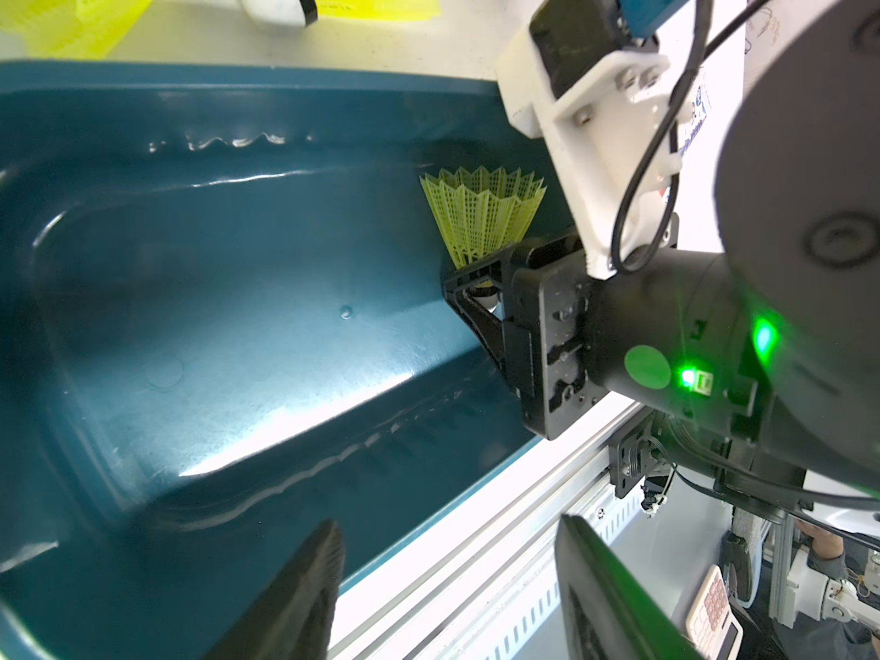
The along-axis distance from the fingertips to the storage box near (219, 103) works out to 5.8 centimetres.
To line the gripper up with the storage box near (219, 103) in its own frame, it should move 6.7 centimetres to the left and 9.3 centimetres up.
